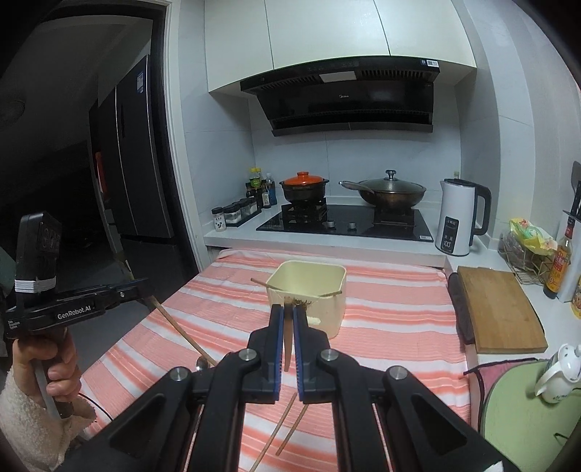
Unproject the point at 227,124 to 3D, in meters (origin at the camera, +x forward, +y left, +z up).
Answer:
(1.055, 0.324, 0.695)

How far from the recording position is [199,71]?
0.777 metres

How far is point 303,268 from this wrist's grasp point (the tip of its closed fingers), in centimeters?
42.3

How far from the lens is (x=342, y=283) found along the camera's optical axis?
0.455 meters

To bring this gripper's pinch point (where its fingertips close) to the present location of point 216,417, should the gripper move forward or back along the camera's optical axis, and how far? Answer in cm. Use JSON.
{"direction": "back", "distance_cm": 8.6}

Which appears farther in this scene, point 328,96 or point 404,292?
point 328,96

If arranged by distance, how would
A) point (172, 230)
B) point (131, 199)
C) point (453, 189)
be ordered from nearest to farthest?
point (453, 189) → point (172, 230) → point (131, 199)

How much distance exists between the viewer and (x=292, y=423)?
292 millimetres

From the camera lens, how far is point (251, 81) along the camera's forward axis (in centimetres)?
78.6

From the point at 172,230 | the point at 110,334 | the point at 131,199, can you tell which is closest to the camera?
the point at 172,230

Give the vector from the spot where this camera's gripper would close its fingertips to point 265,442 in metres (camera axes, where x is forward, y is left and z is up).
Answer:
(0.132, 0.035, -0.272)

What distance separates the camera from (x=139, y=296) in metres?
0.182

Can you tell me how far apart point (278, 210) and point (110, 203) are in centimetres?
129.3

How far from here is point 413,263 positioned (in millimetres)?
660

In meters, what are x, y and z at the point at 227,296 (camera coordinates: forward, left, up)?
(0.650, 0.178, -0.136)

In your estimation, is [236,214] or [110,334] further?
[110,334]

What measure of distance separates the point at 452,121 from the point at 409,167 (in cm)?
39.3

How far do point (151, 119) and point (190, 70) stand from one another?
30.0 centimetres

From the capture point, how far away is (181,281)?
1.145 meters

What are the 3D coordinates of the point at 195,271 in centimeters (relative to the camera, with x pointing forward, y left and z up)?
(104.6, 45.2, -10.2)

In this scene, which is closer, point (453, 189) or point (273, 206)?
point (453, 189)

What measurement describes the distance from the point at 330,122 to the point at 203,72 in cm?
71.4

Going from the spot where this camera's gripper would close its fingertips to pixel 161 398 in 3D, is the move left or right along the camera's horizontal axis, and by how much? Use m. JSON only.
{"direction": "left", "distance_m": 0.037}

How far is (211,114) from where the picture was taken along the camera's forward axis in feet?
3.064

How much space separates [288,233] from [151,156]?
2.542 ft

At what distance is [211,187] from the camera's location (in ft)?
3.363

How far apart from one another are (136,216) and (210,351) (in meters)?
1.107
